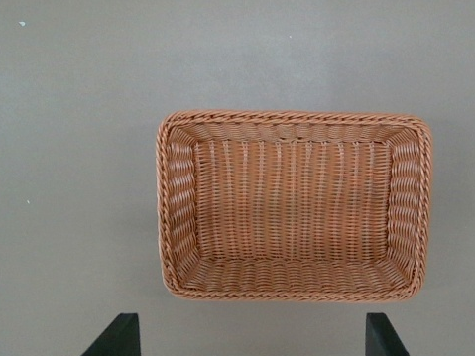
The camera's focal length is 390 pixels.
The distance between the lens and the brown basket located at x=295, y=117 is forty-seven centimetres.
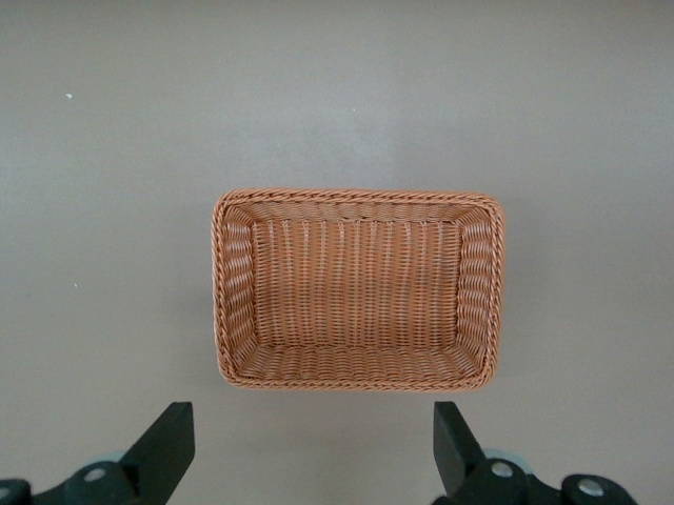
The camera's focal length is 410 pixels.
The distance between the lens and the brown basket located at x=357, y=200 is forty-seven centimetres.
